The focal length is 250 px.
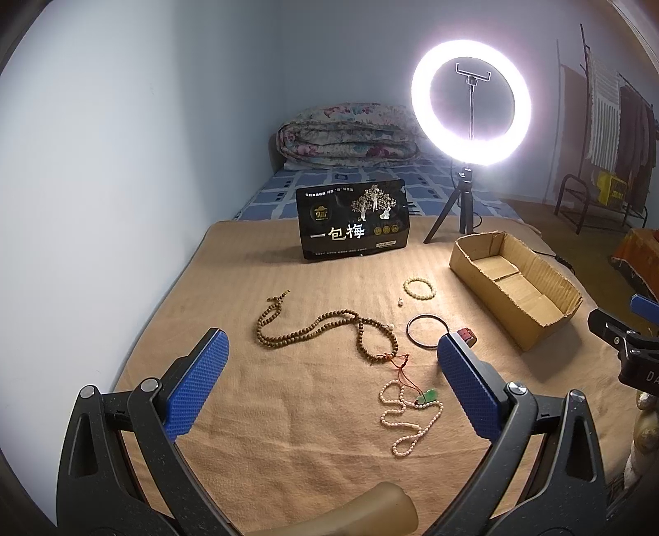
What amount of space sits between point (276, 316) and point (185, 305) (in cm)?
19.2

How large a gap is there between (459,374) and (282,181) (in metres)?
1.130

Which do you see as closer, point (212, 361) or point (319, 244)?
point (212, 361)

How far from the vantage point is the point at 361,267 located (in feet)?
1.699

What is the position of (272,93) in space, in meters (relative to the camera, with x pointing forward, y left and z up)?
(1.110, 0.302, 0.878)

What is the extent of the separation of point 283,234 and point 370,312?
333mm

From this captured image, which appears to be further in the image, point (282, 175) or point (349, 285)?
point (282, 175)

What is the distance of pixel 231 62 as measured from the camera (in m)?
0.648

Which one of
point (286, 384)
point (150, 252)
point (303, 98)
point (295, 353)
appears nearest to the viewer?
point (286, 384)

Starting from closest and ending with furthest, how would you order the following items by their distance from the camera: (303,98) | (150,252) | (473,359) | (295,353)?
(473,359) < (295,353) < (150,252) < (303,98)

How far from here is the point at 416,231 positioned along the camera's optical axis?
62.6 cm

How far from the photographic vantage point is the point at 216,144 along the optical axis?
66.6 cm

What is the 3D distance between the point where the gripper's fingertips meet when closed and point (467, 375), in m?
0.074

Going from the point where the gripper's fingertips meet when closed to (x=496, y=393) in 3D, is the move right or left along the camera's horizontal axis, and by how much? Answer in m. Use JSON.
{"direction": "right", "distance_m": 0.054}

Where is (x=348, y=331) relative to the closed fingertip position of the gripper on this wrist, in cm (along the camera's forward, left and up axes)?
(25.2, -2.8, -7.6)

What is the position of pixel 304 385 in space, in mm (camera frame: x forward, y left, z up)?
(307, 34, -167)

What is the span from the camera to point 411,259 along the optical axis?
0.530 metres

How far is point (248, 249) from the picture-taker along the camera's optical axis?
23.22 inches

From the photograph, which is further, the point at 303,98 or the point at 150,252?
the point at 303,98

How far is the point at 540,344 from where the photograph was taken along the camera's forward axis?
0.299m

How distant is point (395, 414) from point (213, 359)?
259 mm

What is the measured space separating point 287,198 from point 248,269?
0.459 meters

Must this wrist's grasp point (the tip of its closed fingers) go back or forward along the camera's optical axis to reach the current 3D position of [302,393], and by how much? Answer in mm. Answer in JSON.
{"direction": "forward", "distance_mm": 166}

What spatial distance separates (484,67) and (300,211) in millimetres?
483

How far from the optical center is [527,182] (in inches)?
62.78

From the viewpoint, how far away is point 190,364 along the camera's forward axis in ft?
0.259

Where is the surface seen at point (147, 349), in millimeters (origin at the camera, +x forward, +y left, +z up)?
(340, 320, -158)
